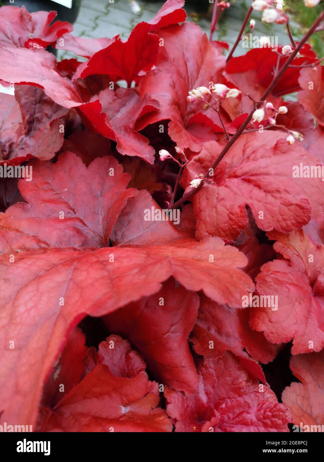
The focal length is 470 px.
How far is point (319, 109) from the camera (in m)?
0.281
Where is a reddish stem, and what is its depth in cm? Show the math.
Position in the image: (240, 34)
Opposite edges: (226, 62), (252, 7)
Span in pixels = √((252 - 226)² + (62 - 7)²) = 61 px
Real span ≈ 3.4 cm
Distance from the camera = focal length · real span / span in pixels = 470 · 3.4 / 61 = 26.2 cm
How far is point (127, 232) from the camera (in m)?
0.231
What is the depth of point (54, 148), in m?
0.235
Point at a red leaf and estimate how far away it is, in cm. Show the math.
Position in the image: (185, 253)
Opposite edges: (121, 214), (247, 290)
Span in pixels = √((247 - 121)² + (290 - 214)²) = 147 px
Real span ≈ 6.4 cm
Distance from the camera = focal length · real span / span in pixels = 470 · 6.4 / 147 = 20.5 cm
